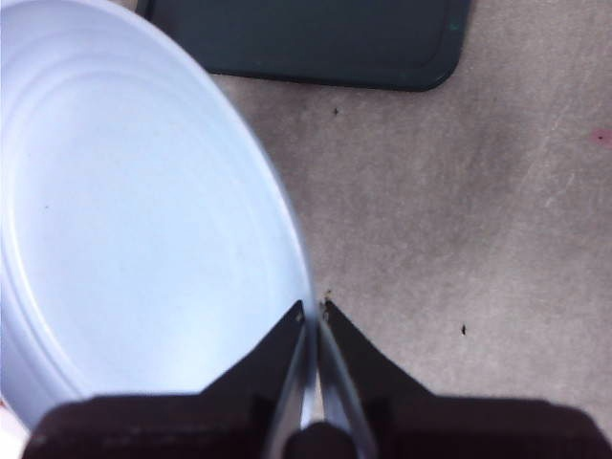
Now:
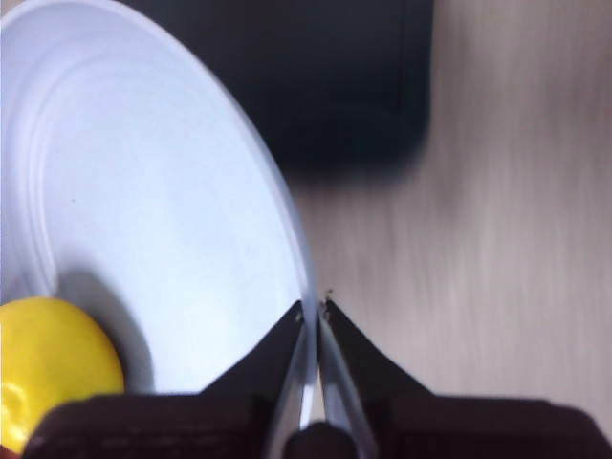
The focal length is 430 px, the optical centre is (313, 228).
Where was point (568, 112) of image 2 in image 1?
[556, 57]
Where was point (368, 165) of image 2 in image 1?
[403, 80]
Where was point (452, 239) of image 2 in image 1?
[459, 143]
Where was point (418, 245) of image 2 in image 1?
[431, 146]
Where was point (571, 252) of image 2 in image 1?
[545, 156]
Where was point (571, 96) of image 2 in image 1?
[560, 46]
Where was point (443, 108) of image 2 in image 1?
[467, 45]
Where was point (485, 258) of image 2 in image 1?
[481, 158]
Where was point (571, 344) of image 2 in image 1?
[536, 224]
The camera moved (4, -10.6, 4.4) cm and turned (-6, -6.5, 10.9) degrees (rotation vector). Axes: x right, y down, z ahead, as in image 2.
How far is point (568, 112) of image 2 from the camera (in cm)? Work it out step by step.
Same point in image 1: (556, 57)
Lens distortion: small
Corrected for the turn = (556, 57) rotated by (6, 6.5, -10.9) degrees = (594, -67)
Disparity in y = -67 - 112 = -179 px
Pixels from centre = -67 - 228 = -295 px
Depth = (focal length · move down - pixels from centre · move ahead) / disparity = (430 · (-10.6) - (-295) · 4.4) / (-179) = (-4558 - (-1298)) / (-179) = -3260 / (-179) = 18.2 cm
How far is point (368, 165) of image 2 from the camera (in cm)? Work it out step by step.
Same point in image 1: (403, 80)
Lens distortion: small
Corrected for the turn = (403, 80) rotated by (6, 6.5, -10.9) degrees = (424, 2)
Disparity in y = 2 - 165 = -163 px
Pixels from centre = 2 - 228 = -226 px
Depth = (focal length · move down - pixels from centre · move ahead) / disparity = (430 · (-10.6) - (-226) · 4.4) / (-163) = (-4558 - (-994.4)) / (-163) = -3563.6 / (-163) = 21.9 cm
